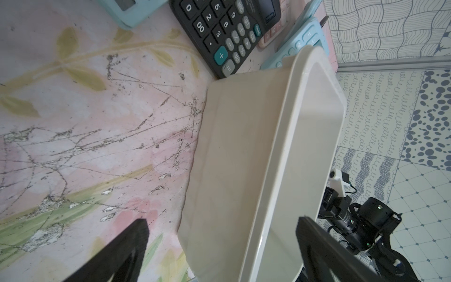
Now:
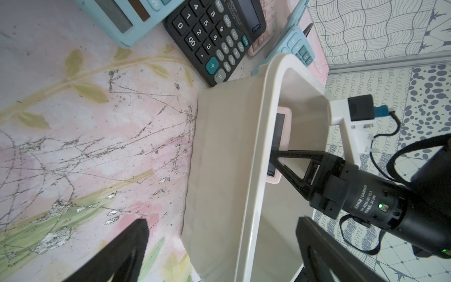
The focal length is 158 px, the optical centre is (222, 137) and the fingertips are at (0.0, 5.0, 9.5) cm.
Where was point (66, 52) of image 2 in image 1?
[58, 30]
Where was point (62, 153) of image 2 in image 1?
[53, 145]
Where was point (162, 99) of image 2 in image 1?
[165, 89]
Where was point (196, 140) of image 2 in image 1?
[202, 135]
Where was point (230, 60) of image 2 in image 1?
[240, 50]
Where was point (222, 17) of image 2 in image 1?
[235, 1]
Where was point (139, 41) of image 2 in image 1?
[142, 22]
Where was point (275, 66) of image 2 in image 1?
[303, 59]
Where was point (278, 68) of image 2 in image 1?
[306, 61]
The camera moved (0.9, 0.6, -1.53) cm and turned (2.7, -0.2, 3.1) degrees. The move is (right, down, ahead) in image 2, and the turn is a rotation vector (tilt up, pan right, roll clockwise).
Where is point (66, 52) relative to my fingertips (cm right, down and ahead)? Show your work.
In image 1: (58, 30)
Lens distortion: small
Corrected for the turn = (58, 30) rotated by (-2.7, 0.2, -3.1) degrees = (59, 49)
Disparity in x = 59 - 66 = -7 px, too small to triangulate
Depth by eye ≈ 14.7 cm
Right of the camera ≈ -14.5 cm
Down from the camera ≈ -7.4 cm
From the fingertips = (right, down, depth) - fingertips = (-14.5, -7.4, 14.7) - (0.0, 5.0, 9.5) = (-14.5, -12.4, 5.2) cm
Between the fingers? no
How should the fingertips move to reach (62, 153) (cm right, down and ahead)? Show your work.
In image 1: (53, 145)
Lens distortion: small
Corrected for the turn = (53, 145) rotated by (-2.7, 0.2, -3.1) degrees = (54, 162)
Disparity in y = 162 - 153 = 9 px, too small to triangulate
Depth by eye ≈ 15.5 cm
Right of the camera = (x - centre x) · depth / focal length = (62 - 222) · 15.5 / 158 = -15.7 cm
Down from the camera = (y - centre y) · depth / focal length = (153 - 137) · 15.5 / 158 = 1.6 cm
From the fingertips = (right, down, depth) - fingertips = (-15.7, 1.6, 15.5) - (0.0, 5.0, 9.5) = (-15.7, -3.4, 6.0) cm
Between the fingers? no
